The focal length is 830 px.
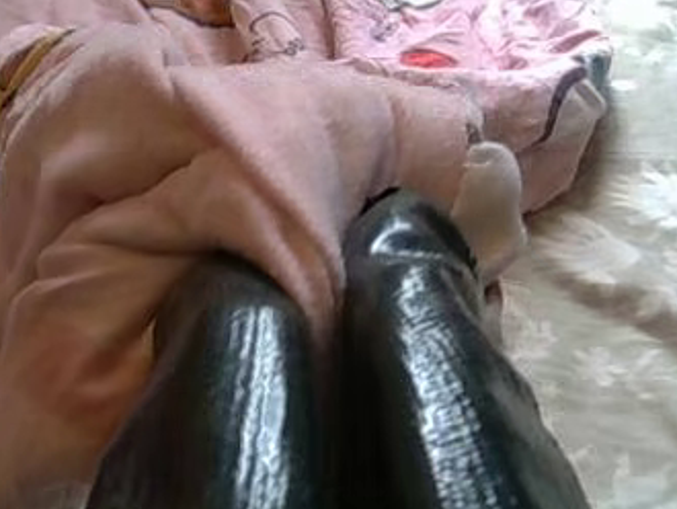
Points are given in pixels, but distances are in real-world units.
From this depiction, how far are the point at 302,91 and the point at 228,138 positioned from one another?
0.050 ft

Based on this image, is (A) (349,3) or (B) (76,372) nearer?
(B) (76,372)

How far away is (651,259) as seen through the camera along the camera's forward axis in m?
0.56

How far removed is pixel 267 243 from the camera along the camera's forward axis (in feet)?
0.25

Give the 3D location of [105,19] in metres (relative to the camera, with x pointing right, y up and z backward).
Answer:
(-0.218, 0.219, -0.740)

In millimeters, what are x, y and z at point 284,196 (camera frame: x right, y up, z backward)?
(-5, 6, -78)

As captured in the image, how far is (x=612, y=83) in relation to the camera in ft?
2.34

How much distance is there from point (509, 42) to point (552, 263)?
0.25 metres

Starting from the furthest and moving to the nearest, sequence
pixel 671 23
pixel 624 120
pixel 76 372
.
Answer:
pixel 671 23 → pixel 624 120 → pixel 76 372

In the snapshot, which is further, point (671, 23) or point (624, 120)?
point (671, 23)

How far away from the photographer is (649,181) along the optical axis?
620 millimetres

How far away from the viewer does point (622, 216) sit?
0.59 m

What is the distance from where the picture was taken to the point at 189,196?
8.3 cm

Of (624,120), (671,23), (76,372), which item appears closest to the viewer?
(76,372)

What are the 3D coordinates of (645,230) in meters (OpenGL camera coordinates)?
(0.207, 0.017, -0.577)

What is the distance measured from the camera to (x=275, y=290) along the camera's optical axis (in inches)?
2.80

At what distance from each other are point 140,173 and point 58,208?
0.048 feet

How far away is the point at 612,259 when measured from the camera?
1.814 ft

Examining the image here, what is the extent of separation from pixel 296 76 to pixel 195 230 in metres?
0.03

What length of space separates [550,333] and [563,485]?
0.46m

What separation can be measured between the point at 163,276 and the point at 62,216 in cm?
2.4

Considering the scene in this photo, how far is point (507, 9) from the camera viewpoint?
754 mm
